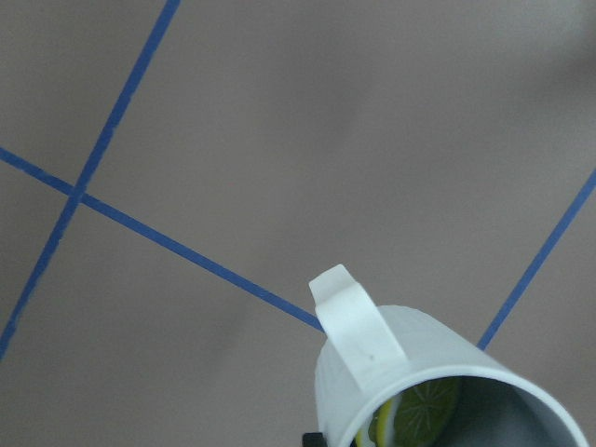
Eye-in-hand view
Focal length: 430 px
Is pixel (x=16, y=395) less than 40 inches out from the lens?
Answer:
Yes
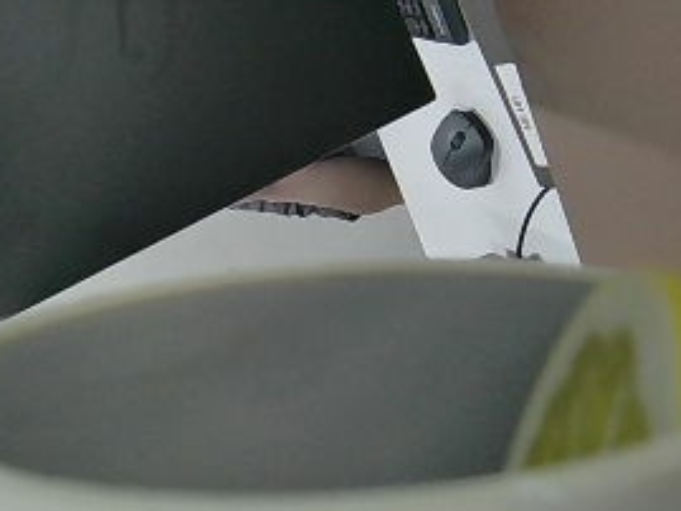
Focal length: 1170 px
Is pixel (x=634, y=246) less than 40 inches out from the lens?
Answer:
Yes
